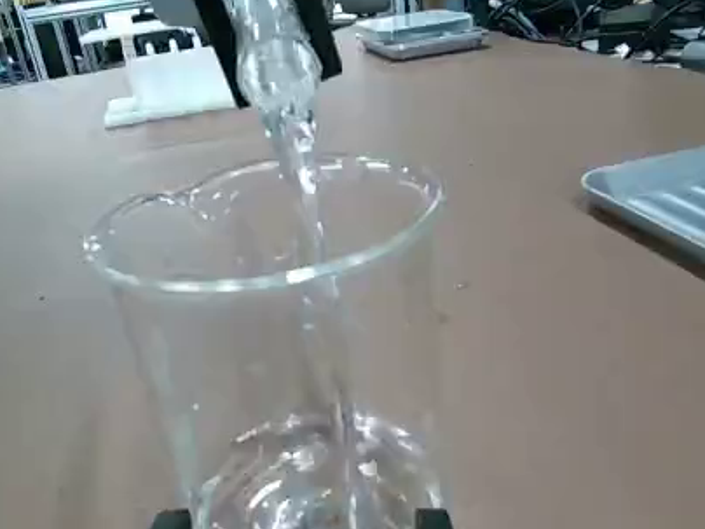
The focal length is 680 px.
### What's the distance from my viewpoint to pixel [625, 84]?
64.5 cm from the camera.

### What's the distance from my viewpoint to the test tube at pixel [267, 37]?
20.0 cm from the camera.

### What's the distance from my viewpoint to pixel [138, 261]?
14.8 cm from the camera.

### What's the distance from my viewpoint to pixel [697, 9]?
92.0 cm from the camera.

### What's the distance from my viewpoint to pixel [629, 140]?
48.6 cm from the camera.

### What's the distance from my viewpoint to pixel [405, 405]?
19.5 cm from the camera.

